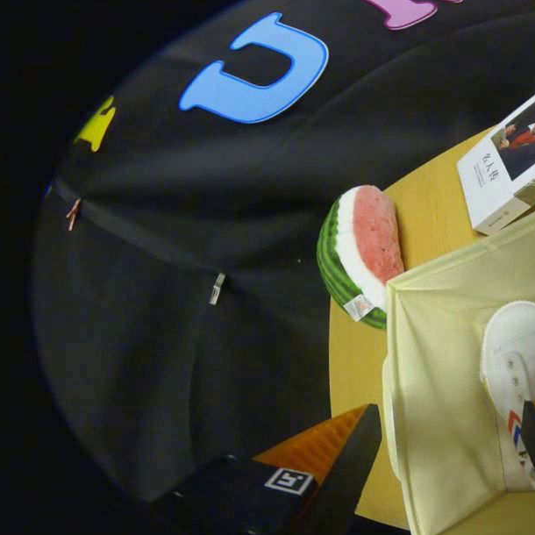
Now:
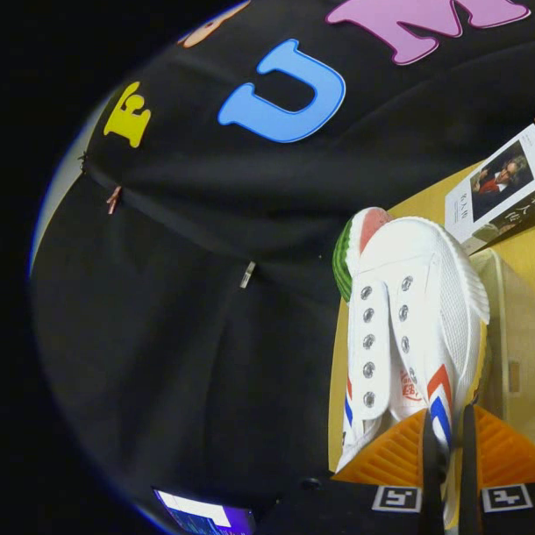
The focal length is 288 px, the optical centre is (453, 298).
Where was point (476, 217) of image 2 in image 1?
[514, 174]
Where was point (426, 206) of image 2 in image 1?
[430, 179]
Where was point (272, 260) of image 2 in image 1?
[243, 270]
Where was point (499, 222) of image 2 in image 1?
out of view
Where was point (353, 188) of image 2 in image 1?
[333, 170]
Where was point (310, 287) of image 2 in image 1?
[291, 296]
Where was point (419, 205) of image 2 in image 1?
[420, 180]
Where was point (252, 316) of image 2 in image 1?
[227, 336]
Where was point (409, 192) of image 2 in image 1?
[402, 170]
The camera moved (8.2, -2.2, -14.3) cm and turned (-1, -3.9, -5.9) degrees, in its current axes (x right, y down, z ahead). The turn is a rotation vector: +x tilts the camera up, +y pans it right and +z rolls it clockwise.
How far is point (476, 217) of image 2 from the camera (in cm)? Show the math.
In image 1: (514, 174)
Lens distortion: too large to triangulate
Estimated depth: about 46.8 cm
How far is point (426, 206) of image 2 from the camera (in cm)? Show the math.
In image 1: (430, 179)
Lens distortion: too large to triangulate
Estimated depth: about 70.4 cm
